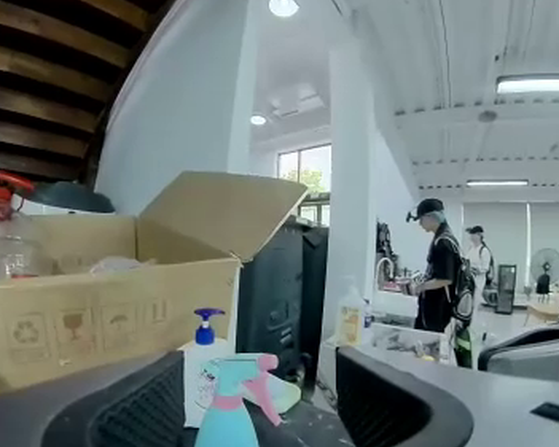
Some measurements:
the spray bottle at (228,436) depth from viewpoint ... 19.5 centimetres
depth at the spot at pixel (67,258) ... 57.0 centimetres
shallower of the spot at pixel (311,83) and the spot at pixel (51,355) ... The spot at pixel (51,355)
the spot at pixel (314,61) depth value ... 217.6 centimetres
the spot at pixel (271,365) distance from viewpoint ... 20.3 centimetres
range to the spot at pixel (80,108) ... 126.2 centimetres
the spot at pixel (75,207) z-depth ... 82.1 centimetres
